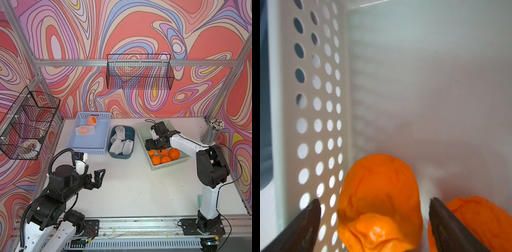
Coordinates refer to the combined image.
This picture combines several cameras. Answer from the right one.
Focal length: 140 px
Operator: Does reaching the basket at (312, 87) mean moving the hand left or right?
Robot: Left.
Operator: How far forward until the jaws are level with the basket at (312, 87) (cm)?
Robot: 4.2 cm.
